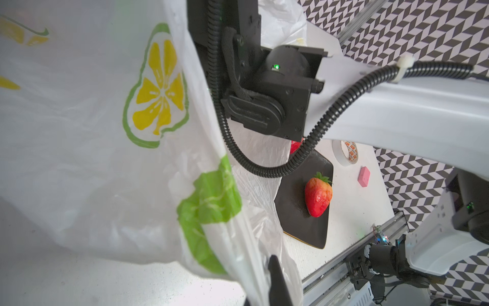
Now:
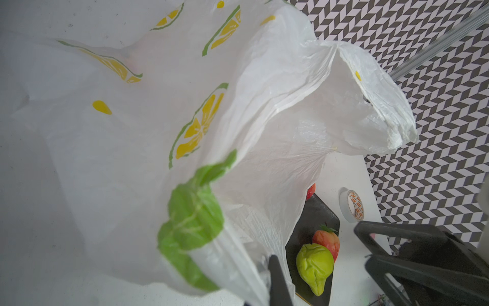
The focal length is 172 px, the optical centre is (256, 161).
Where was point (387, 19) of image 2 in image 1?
out of view
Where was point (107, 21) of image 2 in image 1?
out of view
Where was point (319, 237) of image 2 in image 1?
[312, 183]
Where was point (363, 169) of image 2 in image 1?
hidden
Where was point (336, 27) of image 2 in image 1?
out of view
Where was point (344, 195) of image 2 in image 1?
[337, 140]
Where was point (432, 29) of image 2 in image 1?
out of view
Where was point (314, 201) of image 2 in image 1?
[306, 149]
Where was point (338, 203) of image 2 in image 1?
[331, 149]
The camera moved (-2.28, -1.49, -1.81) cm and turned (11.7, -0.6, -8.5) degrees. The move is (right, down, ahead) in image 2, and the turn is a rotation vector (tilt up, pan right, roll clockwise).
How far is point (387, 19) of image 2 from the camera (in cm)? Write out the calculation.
Same point in image 1: out of view, so can't triangulate
Estimated depth ≈ 53.2 cm
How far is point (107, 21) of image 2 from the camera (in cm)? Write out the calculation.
Same point in image 1: out of view, so can't triangulate
Estimated depth ≈ 29.3 cm
